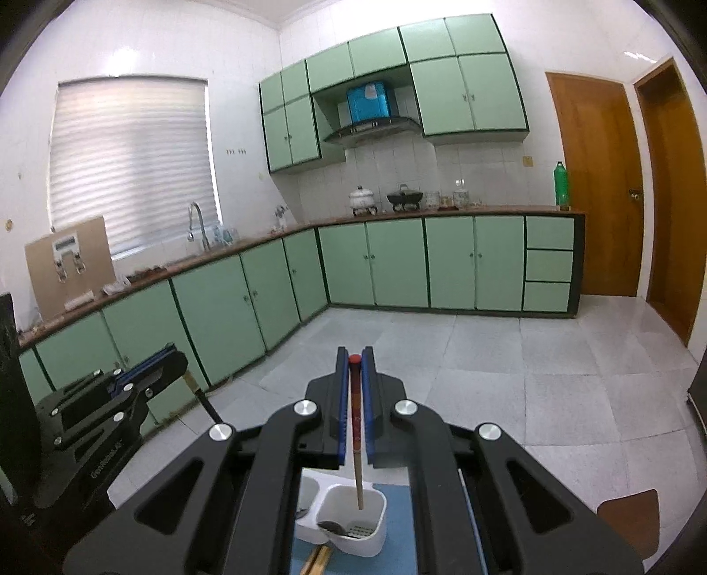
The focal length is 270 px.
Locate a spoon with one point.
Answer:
(329, 527)

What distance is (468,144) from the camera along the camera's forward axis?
6.262ft

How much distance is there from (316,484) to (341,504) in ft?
0.14

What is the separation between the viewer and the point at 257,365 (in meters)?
1.69

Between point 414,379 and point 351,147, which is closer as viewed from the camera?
point 414,379

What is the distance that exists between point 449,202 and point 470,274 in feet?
1.82

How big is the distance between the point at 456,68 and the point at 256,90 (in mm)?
1938

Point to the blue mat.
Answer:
[400,527]

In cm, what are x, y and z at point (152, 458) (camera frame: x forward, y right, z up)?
(87.0, -101.6, -84.7)

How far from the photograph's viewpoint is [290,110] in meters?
2.06

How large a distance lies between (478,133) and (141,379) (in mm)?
2069

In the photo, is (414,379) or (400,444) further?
(414,379)

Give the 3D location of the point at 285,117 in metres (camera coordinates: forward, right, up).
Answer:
(2.111, -0.642, 1.605)

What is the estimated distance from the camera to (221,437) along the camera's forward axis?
2.42 inches

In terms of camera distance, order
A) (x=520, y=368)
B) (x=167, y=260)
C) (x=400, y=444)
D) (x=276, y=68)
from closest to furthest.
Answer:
(x=400, y=444), (x=520, y=368), (x=167, y=260), (x=276, y=68)

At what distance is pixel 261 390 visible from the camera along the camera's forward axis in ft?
4.68

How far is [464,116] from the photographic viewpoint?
148.5 cm

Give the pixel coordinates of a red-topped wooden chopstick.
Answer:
[357, 465]

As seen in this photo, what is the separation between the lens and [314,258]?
229.1cm

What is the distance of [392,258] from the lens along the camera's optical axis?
2054 mm
